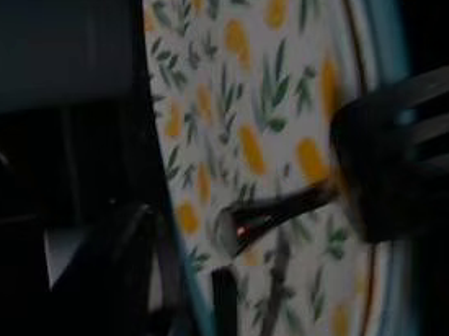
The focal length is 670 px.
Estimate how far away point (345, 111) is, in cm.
12.2
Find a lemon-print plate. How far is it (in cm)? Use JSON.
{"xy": [253, 46], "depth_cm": 20.3}
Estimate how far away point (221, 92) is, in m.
0.240
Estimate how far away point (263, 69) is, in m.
0.198
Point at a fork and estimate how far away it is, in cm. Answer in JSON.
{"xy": [391, 196], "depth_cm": 10.4}
